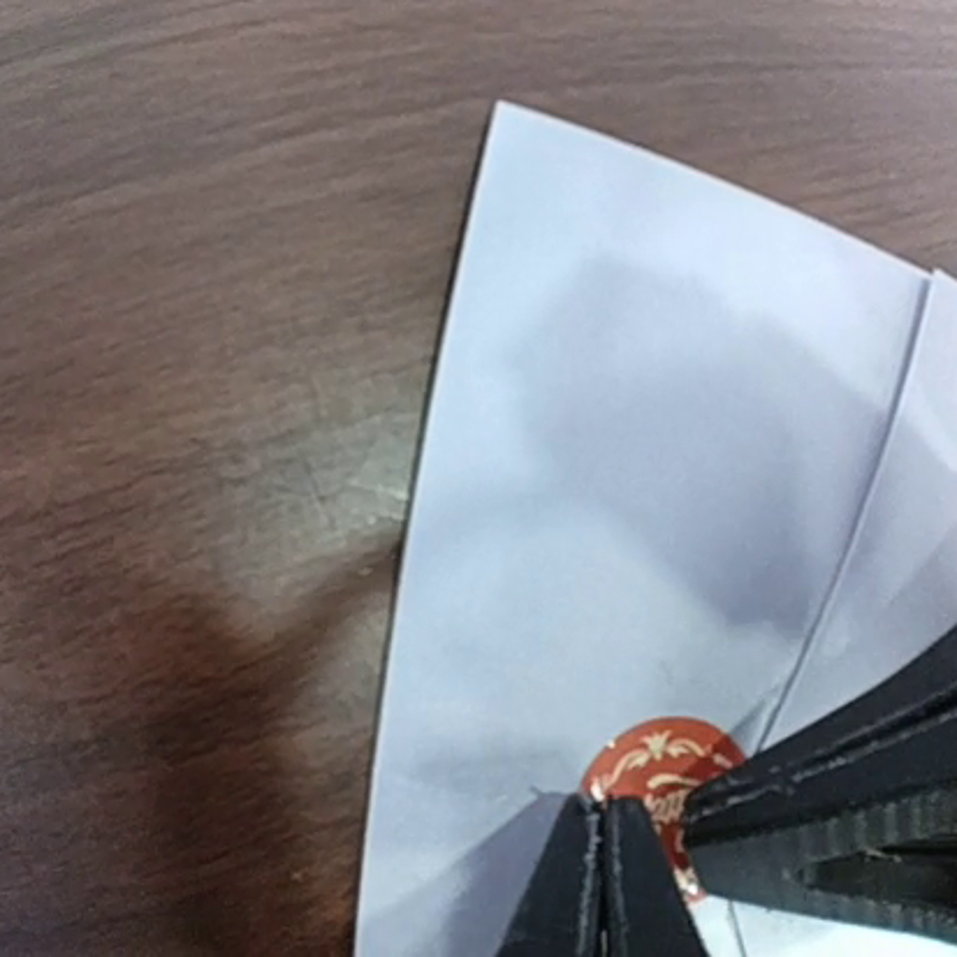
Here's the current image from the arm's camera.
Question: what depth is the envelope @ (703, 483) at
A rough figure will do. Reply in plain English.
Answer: Roughly 12 cm from the viewpoint.

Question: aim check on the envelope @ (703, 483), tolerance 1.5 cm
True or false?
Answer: false

